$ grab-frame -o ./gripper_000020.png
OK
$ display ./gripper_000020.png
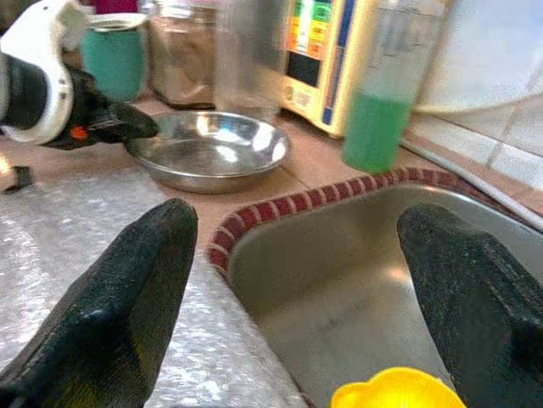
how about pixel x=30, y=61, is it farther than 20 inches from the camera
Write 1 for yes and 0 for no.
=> 0
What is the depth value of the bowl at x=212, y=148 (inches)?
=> 14.6
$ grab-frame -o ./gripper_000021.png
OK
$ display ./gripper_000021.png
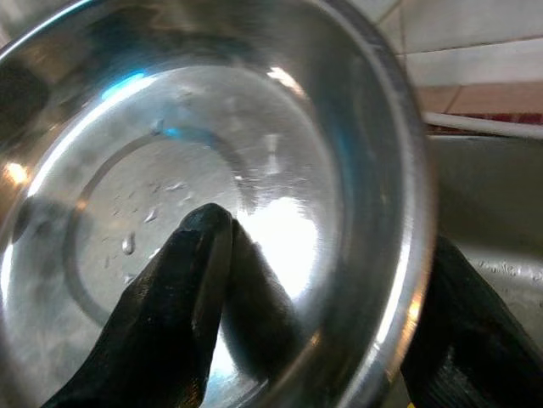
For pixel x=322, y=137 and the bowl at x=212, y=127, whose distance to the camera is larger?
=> bowl at x=212, y=127
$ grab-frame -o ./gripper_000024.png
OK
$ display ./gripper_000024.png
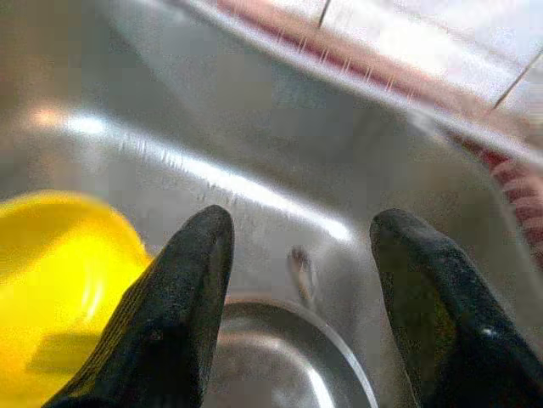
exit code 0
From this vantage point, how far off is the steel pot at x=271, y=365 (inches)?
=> 9.2
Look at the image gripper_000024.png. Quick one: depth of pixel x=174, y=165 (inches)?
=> 12.9
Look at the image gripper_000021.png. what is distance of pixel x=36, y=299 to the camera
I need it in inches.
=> 4.8
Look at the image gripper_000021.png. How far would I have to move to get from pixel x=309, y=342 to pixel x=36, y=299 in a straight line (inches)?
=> 4.0
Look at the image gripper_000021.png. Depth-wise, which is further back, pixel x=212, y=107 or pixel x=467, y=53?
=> pixel x=467, y=53
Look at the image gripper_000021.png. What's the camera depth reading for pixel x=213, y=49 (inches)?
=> 4.8
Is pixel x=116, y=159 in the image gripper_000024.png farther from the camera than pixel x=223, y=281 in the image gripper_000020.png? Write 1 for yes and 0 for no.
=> 1
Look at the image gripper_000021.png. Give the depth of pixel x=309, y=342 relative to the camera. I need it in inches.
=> 3.2
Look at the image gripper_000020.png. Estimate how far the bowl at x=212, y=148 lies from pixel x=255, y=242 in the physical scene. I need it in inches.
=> 5.2
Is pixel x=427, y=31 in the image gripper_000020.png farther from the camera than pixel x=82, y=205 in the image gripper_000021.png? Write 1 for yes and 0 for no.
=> 1
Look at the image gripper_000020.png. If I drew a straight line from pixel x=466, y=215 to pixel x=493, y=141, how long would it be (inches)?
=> 4.5
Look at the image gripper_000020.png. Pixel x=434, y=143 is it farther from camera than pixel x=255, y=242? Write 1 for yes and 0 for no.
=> 1
